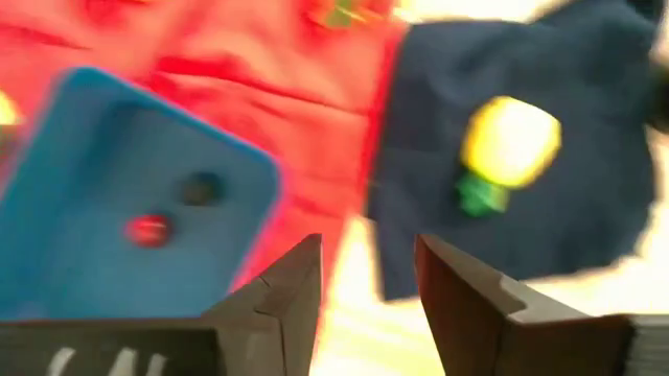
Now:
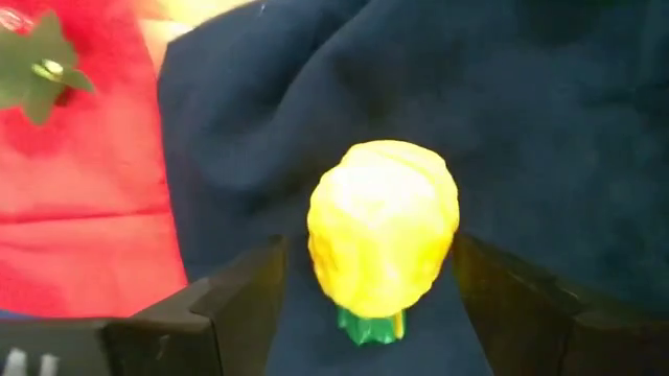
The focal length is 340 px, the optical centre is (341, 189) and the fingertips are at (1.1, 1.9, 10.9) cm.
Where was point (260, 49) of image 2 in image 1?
[473, 41]
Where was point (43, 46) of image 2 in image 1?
out of view
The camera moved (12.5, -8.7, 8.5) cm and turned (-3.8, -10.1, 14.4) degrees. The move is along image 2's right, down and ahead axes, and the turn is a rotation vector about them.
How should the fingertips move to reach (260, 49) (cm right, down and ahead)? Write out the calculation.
Same point in image 1: (473, 41)
Lens distortion: small
Corrected for the turn = (473, 41) rotated by (3.8, 10.1, -14.4) degrees = (503, -40)
Shift in x = 503 - 260 = 243 px
Pixels from centre = 503 - 341 = 162 px
Depth = (focal length * move right - pixels from centre * move ahead) / shift = (340 * 12.5 - 162 * 8.5) / 243 = (4250 - 1377) / 243 = 2873 / 243 = 11.8 cm
Right of the camera = (x - centre x) * depth / focal length = (260 - 341) * 11.8 / 340 = -2.8 cm
Down from the camera = (y - centre y) * depth / focal length = (49 - 189) * 11.8 / 340 = -4.9 cm
From the fingertips = (right, down, depth) - fingertips = (-2.8, -4.9, 11.8) - (1.1, 1.9, 10.9) = (-3.9, -6.8, 0.9) cm
Between the fingers? no
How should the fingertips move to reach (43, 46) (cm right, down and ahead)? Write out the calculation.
Same point in image 1: out of view, so can't triangulate
Estimated depth ~ 12.4 cm
Right of the camera ~ -11.0 cm
Down from the camera ~ -5.3 cm
From the fingertips = (right, down, depth) - fingertips = (-11.0, -5.3, 12.4) - (1.1, 1.9, 10.9) = (-12.1, -7.2, 1.5) cm
Between the fingers? no
